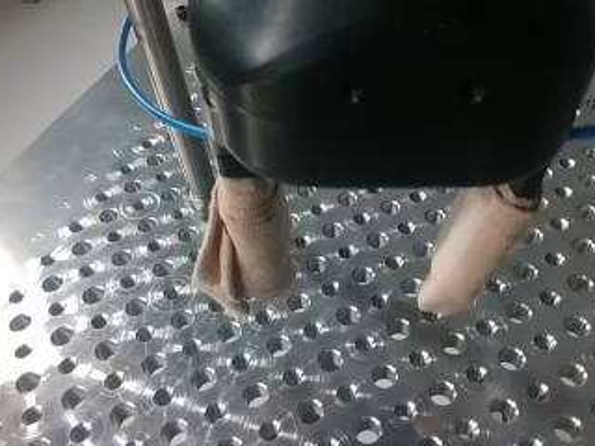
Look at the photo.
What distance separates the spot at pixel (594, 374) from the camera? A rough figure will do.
Around 18 cm.

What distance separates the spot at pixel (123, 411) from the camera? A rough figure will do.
Around 20 cm.

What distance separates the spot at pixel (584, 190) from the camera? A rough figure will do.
Around 24 cm.

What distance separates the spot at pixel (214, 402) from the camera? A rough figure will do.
Around 19 cm.

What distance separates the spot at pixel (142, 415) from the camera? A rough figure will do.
Around 19 cm.

